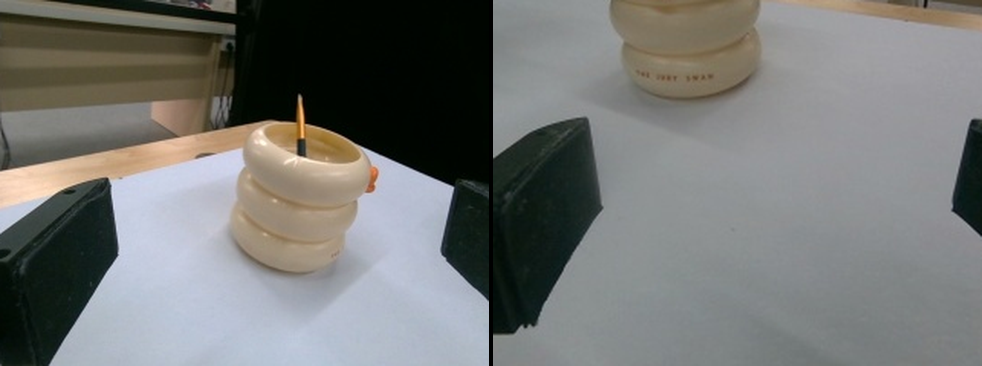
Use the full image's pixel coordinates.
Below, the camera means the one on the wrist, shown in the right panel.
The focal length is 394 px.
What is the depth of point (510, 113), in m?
0.27
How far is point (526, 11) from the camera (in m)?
0.44
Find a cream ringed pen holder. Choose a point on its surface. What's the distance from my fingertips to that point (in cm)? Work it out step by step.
Where the fingertips would meet: pixel (785, 178), depth ≈ 11.2 cm
Cream ringed pen holder: pixel (682, 13), depth ≈ 23.3 cm
Ahead = object depth - fingertip depth = 23.3 - 11.2 = 12.1 cm
Right of the fingertips ≈ -5.2 cm
Down from the fingertips ≈ -8.9 cm
Distance = √(ahead² + right² + down²) = √(12.1² + (-5.2)² + (-8.9)²) = 15.9 cm
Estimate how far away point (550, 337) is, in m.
0.15
